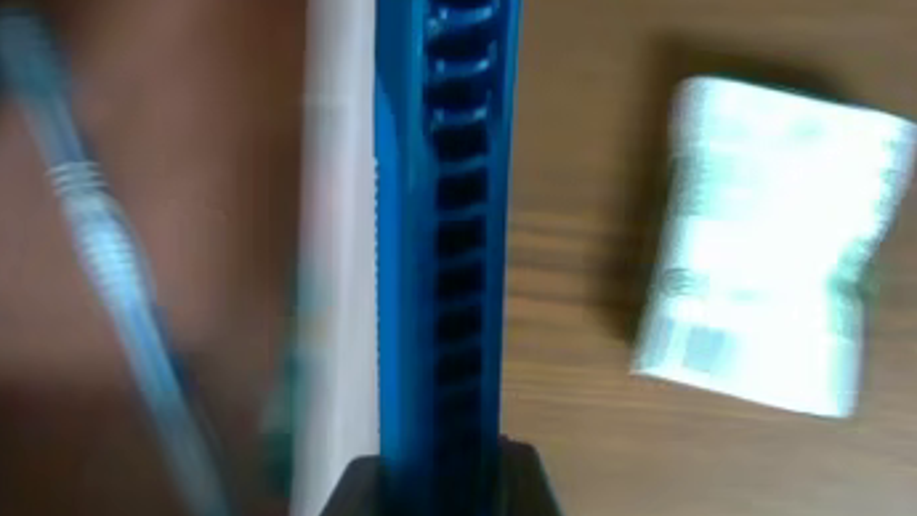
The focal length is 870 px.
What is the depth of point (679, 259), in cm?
23.9
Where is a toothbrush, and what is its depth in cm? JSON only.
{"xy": [30, 65], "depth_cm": 29.6}
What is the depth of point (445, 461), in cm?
8.4
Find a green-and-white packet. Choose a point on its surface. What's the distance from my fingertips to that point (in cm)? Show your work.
Where the fingertips would meet: pixel (402, 503), depth: about 9.5 cm
Green-and-white packet: pixel (793, 163), depth: about 23.2 cm
Forward = object depth - fingertip depth = 23.2 - 9.5 = 13.7 cm
Right of the fingertips: about 10.5 cm
Down from the fingertips: about -4.1 cm
Straight-line distance = sqrt(forward^2 + right^2 + down^2) = sqrt(13.7^2 + 10.5^2 + (-4.1)^2) = 17.7 cm
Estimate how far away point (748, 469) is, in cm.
25.7
